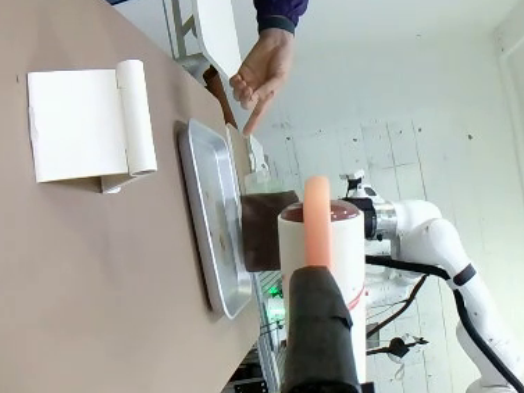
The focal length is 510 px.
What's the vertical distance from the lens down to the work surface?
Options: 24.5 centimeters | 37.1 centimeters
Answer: 24.5 centimeters
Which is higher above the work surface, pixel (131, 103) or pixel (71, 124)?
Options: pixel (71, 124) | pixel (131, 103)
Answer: pixel (131, 103)
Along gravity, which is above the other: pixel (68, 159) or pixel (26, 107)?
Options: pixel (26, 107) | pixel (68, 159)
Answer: pixel (68, 159)
